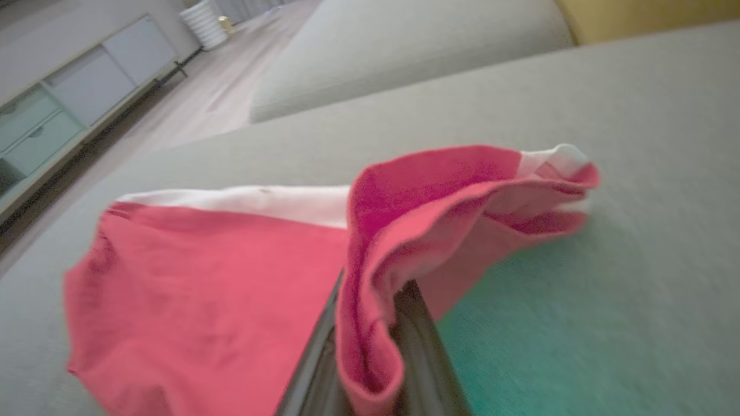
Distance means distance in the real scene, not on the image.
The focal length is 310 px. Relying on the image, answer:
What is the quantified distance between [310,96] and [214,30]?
10.727ft

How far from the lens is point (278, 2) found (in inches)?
138.00

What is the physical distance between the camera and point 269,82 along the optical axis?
60.1 centimetres

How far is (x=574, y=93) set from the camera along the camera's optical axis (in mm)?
229

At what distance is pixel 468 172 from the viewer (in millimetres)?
132

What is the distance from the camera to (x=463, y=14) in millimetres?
483

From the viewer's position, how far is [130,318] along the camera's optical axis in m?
0.17

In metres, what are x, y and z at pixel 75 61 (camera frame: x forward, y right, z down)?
(1.873, -1.787, -0.892)

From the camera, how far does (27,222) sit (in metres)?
1.67

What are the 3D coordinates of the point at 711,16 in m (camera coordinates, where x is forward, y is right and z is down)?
(0.321, 0.368, -0.208)

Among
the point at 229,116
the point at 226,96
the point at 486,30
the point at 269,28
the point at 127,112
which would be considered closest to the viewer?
the point at 486,30

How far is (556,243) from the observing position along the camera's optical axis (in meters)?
0.15

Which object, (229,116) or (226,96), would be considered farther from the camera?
(226,96)

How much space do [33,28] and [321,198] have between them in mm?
3010

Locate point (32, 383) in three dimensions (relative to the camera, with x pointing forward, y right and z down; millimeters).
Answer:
(222, -264, 137)

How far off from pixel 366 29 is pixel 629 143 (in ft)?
1.63

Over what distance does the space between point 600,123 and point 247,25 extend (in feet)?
13.08

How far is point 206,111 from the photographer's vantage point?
1810 mm

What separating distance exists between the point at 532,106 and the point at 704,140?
0.10 meters

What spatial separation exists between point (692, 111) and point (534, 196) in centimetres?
14.0

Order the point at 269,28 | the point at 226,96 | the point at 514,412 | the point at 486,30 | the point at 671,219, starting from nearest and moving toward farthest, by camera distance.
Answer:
the point at 514,412 → the point at 671,219 → the point at 486,30 → the point at 226,96 → the point at 269,28

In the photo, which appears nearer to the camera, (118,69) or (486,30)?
(486,30)

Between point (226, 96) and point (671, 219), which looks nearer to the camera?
point (671, 219)
